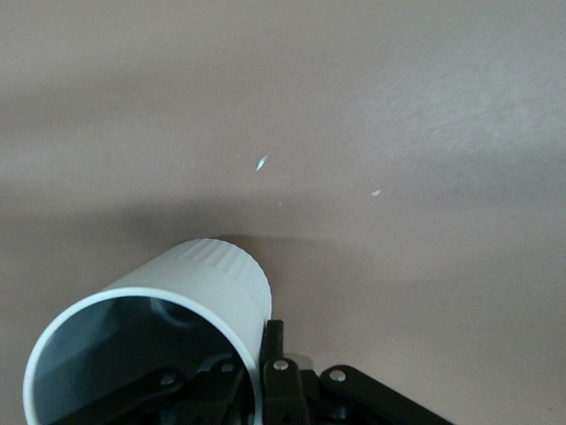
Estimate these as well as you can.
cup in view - Yes
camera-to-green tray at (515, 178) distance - Not in frame
